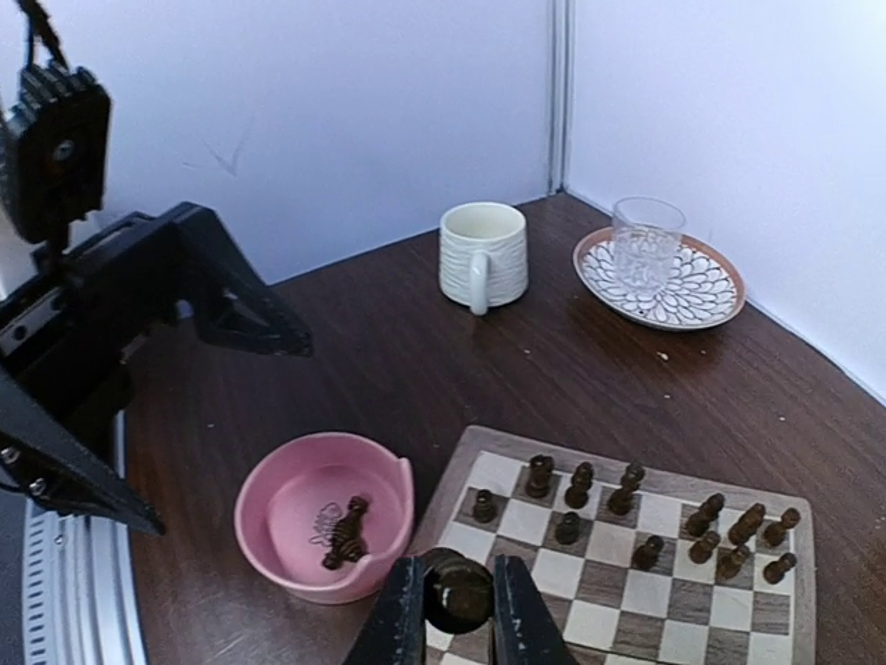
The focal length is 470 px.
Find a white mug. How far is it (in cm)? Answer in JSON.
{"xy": [485, 270], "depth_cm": 45.2}
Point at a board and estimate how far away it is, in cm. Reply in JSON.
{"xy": [619, 615], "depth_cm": 23.8}
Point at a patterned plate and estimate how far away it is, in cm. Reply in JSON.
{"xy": [702, 297], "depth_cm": 49.7}
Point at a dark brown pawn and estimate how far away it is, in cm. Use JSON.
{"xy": [777, 532], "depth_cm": 25.1}
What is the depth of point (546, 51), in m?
0.654
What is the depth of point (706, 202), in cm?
54.2
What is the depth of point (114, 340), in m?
0.165
